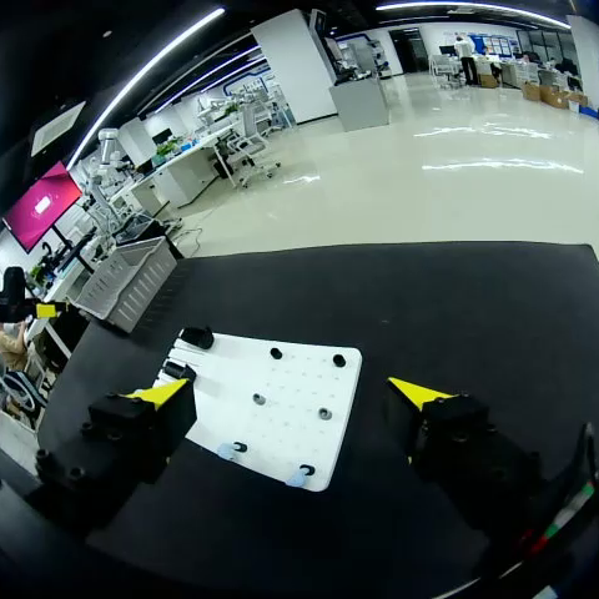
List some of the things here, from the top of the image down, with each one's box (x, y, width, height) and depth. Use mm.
1. white office chair: [227, 104, 54, 84]; 3135 mm
2. white desk: [107, 124, 129, 91]; 3029 mm
3. gray cabinet: [131, 180, 34, 36]; 3871 mm
4. gray plastic basket: [74, 237, 103, 96]; 492 mm
5. white perforated board: [168, 333, 194, 159]; 266 mm

